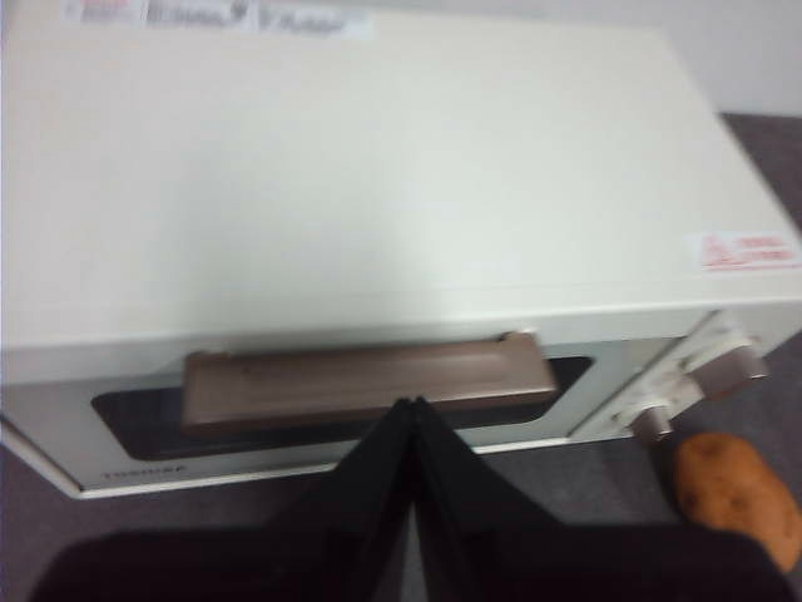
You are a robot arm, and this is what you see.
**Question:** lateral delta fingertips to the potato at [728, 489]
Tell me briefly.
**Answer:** Should be 7.8 inches to the right.

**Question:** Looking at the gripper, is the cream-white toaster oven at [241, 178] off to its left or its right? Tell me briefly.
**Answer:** The answer is left.

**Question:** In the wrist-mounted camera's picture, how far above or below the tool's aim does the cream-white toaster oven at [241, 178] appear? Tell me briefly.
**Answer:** Nudge it 1.4 inches up.

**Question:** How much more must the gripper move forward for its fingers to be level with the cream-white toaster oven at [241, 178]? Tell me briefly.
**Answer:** Around 5.4 inches to go.

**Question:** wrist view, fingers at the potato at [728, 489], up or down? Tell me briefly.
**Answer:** Nudge it down.

